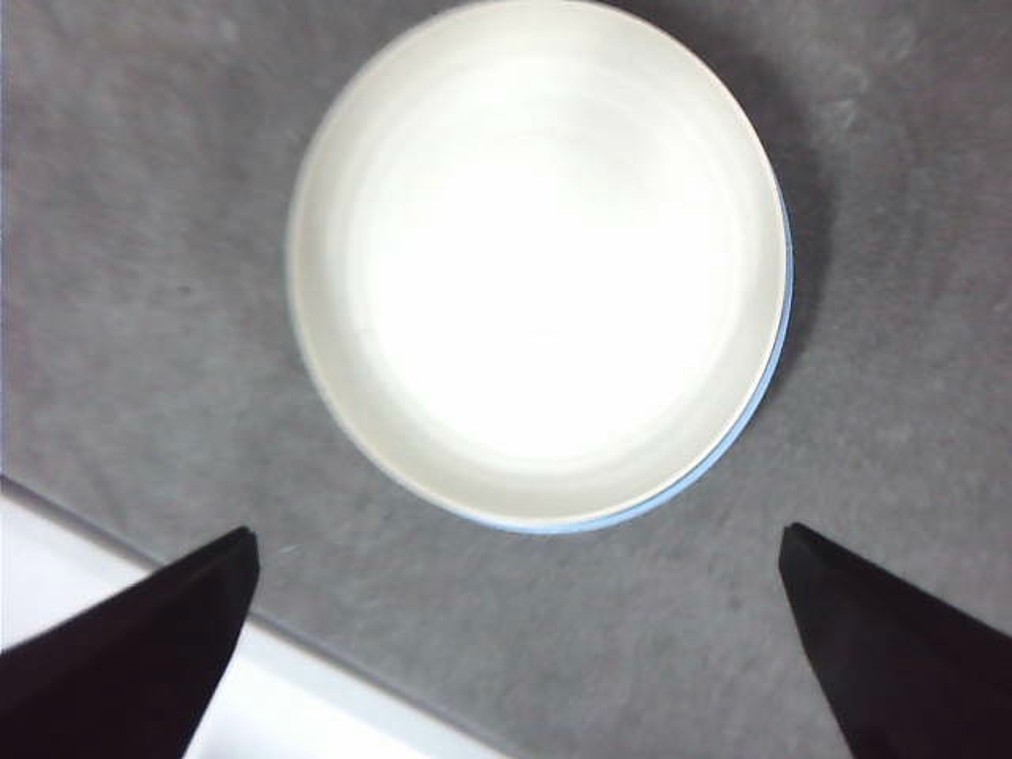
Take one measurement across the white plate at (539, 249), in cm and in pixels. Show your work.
Physical size: about 22.1 cm
Edges: (288, 265), (789, 265)
Apparent size = 789 - 288 = 501 px
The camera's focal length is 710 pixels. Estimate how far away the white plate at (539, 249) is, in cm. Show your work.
Distance from the camera = focal length * physical size / apparent size = 710 * 22.1 / 501 = 31.3 cm
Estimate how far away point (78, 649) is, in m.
0.08
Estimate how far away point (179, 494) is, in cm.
40.7
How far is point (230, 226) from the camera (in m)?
0.38
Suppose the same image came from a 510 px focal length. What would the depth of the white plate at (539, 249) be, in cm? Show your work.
Distance from the camera = focal length * physical size / apparent size = 510 * 22.1 / 501 = 22.5 cm
